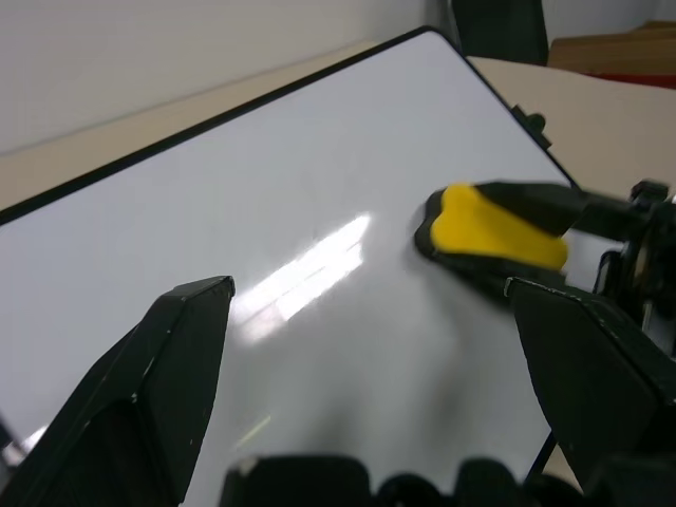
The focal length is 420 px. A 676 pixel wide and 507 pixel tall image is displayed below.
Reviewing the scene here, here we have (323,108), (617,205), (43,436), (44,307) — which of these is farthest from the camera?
(323,108)

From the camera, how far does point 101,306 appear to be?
0.447 ft

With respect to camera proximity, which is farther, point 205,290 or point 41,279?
point 41,279

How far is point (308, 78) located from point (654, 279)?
17.6cm

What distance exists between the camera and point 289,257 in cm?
17.2

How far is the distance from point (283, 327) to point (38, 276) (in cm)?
8.3

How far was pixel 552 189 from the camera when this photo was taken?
6.70 inches

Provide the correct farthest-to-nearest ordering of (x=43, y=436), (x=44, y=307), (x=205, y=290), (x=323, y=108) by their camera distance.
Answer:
(x=323, y=108), (x=44, y=307), (x=205, y=290), (x=43, y=436)

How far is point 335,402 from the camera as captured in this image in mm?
156

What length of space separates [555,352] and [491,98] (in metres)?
0.23

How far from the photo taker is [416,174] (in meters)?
0.22

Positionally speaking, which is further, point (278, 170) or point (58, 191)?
point (278, 170)

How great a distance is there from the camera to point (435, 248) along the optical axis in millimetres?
171

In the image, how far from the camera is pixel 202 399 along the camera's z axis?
3.18 inches

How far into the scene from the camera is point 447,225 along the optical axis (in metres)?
0.17

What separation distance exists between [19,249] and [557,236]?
0.686ft

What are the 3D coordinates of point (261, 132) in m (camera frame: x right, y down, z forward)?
(-0.035, -0.055, 0.187)

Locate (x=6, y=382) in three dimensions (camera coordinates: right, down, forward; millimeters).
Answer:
(-97, 37, 120)

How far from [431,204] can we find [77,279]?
0.15 meters

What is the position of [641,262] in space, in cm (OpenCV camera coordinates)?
(11.6, 0.3, 15.7)

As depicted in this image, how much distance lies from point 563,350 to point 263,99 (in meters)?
0.17

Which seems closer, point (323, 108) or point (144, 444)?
point (144, 444)

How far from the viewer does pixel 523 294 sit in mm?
98
